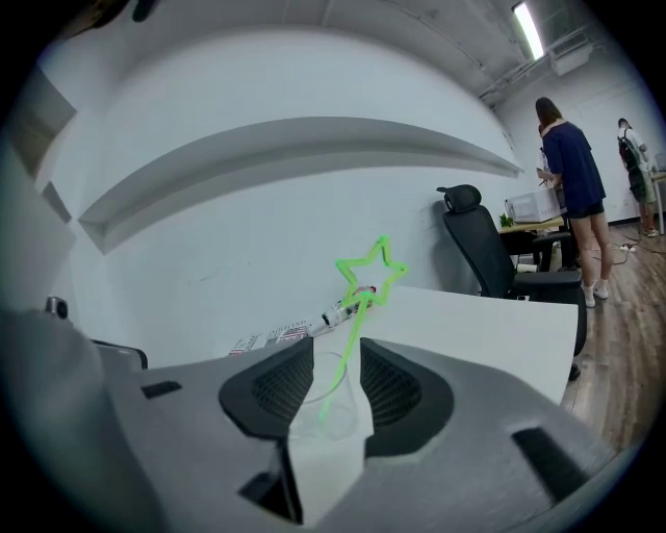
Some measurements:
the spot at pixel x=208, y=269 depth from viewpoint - 482 mm
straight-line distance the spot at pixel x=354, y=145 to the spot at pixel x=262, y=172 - 464 mm
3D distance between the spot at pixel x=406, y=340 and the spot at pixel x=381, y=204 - 594 mm
